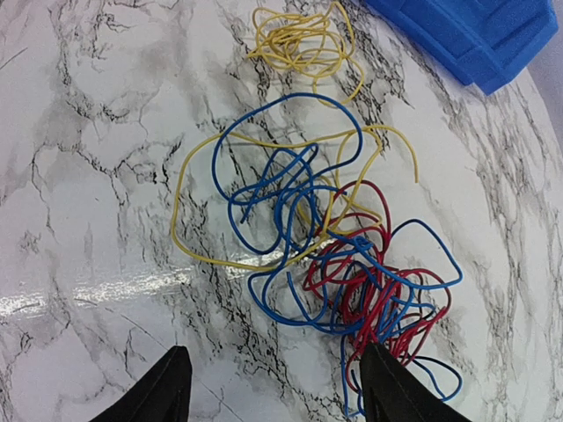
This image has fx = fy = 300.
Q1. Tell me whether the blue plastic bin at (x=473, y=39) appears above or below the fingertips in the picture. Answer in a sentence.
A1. In the picture, the blue plastic bin at (x=473, y=39) is above the fingertips.

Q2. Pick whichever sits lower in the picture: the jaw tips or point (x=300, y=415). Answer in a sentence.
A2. Point (x=300, y=415) is lower in the picture.

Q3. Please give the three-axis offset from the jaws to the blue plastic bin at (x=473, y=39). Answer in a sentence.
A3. To touch the blue plastic bin, the robot must shift its gripper 0.159 metres right, 0.131 metres up and 0.159 metres forward.

